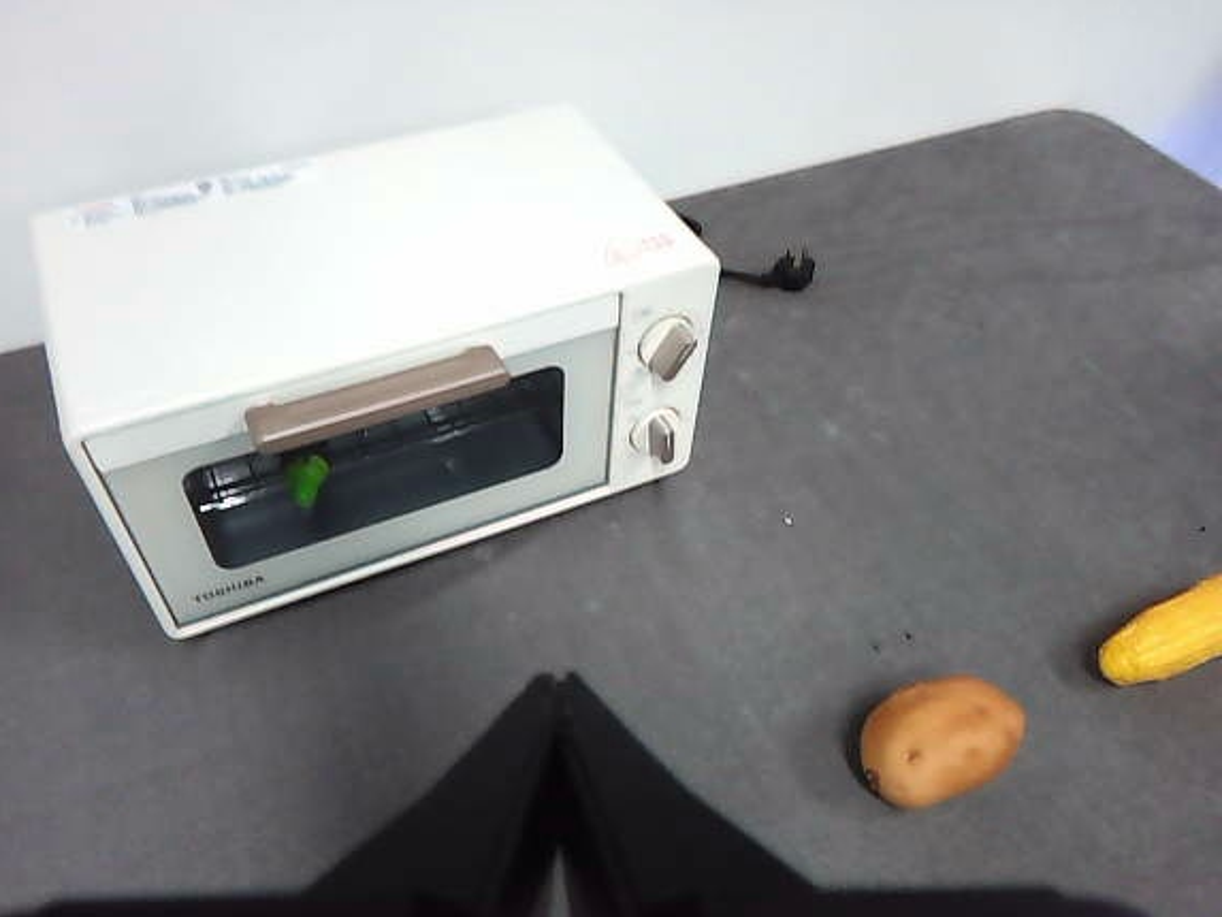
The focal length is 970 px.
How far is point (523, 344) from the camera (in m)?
0.53
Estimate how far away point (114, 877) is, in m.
0.53
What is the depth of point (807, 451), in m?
0.74
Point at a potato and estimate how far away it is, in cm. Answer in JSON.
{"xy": [945, 734], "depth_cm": 51.9}
